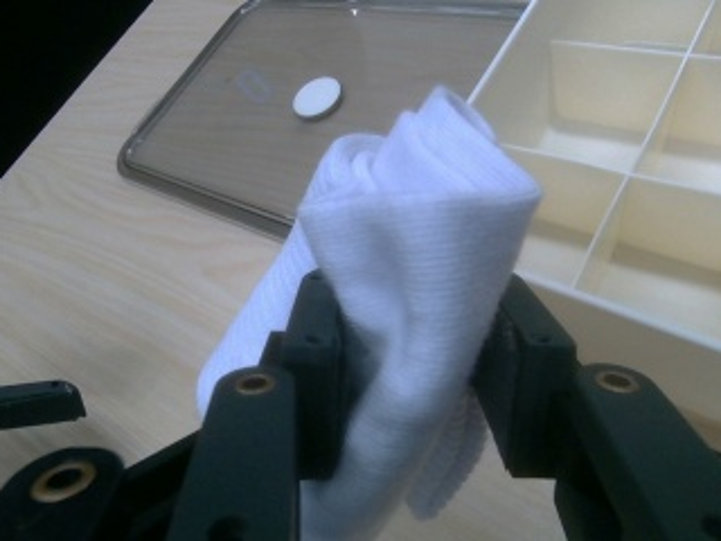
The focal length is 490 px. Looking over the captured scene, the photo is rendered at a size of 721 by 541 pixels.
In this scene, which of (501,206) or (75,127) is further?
(75,127)

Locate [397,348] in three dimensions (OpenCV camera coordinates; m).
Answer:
(0.006, 0.013, 0.083)

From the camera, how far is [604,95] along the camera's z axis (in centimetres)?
23.3

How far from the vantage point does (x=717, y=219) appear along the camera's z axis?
175 mm

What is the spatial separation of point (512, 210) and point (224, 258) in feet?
0.825

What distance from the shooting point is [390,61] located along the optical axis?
327 millimetres

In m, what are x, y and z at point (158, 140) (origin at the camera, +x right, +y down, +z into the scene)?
(-0.155, -0.100, 0.376)

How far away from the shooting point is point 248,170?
1.070 feet

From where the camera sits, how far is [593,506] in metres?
0.063

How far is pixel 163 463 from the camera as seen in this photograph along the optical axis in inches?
2.45

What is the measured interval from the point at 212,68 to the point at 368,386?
0.381 metres

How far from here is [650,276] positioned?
0.208 meters

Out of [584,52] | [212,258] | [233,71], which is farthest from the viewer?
[233,71]

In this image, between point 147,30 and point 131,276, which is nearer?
point 131,276

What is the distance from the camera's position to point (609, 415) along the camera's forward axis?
6.1 cm

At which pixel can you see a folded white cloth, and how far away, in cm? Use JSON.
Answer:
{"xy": [415, 260], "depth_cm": 7.4}

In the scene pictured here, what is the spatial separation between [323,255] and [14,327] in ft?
1.136

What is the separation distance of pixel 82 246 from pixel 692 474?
38.4cm
